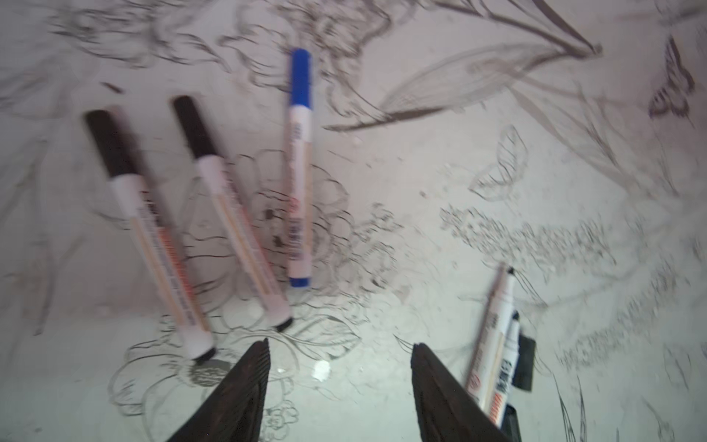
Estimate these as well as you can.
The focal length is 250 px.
The horizontal direction the smooth white-barrelled marker pen at pixel (151, 234) must move in the image to reach the white pen at pixel (499, 310) is right.
Which way the white pen at pixel (499, 310) moves to reach the black cap at pixel (101, 125), left or right in the image: left.
In image terms, the vertical direction the smooth white-barrelled marker pen at pixel (151, 234) must move to reach the white pen at pixel (499, 310) is down.
In image terms, the vertical direction the black cap at pixel (101, 125) must move to reach the white pen at pixel (499, 310) is down.
